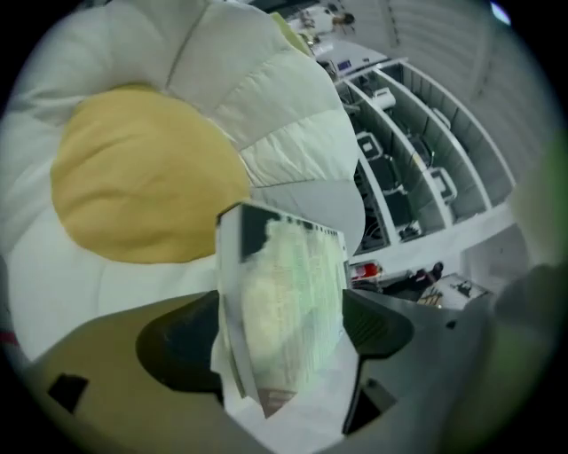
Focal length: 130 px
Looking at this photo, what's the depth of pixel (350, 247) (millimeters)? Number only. 338
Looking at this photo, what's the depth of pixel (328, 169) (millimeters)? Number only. 342
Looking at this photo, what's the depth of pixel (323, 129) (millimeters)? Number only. 319
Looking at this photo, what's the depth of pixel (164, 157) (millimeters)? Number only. 142
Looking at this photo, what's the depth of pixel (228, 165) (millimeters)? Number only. 265
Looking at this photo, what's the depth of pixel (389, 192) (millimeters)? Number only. 886
